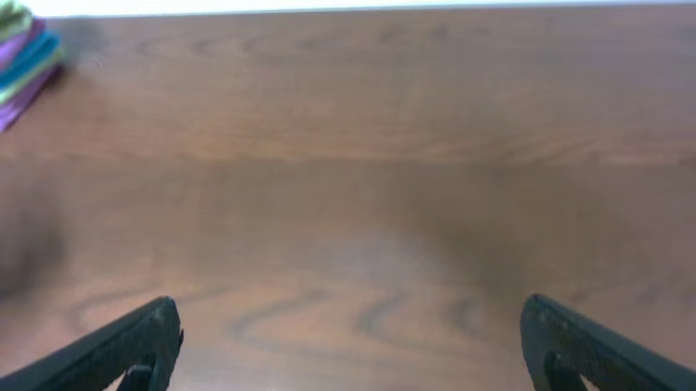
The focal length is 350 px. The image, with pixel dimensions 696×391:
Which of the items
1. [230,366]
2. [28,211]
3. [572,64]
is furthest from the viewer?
[572,64]

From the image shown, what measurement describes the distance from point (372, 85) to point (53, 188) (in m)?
0.479

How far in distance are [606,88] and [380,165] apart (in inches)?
14.14

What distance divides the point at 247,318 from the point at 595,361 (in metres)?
0.364

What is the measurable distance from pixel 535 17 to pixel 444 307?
0.533m

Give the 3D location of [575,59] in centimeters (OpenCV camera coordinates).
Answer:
(36.2, -21.1, 54.7)

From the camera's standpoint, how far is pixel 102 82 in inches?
23.23

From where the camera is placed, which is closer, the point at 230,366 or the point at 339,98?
the point at 230,366

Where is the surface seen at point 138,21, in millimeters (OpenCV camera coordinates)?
(-396, -333, 671)

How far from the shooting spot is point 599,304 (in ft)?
1.196

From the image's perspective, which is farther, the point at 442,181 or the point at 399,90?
the point at 399,90

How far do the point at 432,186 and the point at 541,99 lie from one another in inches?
8.83

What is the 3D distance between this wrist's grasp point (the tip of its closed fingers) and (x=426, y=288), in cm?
31.2

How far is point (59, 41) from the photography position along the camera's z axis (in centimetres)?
58.4

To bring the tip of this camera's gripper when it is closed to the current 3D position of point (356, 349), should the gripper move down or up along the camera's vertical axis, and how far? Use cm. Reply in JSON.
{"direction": "down", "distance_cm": 12.4}

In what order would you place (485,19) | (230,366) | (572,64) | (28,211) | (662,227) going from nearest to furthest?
1. (230,366)
2. (662,227)
3. (28,211)
4. (572,64)
5. (485,19)

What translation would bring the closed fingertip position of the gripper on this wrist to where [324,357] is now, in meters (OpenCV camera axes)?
(-0.020, 0.132, 0.262)

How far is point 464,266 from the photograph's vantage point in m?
0.395

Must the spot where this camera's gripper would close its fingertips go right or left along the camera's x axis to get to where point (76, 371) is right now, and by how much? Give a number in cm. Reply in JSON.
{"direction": "left", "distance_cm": 4.7}

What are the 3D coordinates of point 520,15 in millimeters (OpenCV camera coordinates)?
(305, -310, 607)

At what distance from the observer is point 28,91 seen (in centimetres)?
56.2

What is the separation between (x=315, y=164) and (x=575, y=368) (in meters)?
0.419

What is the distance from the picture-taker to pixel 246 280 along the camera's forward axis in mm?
403

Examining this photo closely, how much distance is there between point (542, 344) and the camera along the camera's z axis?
86mm

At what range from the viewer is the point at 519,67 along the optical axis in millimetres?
544

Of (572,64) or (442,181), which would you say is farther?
(572,64)

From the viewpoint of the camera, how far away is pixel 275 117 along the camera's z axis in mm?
524
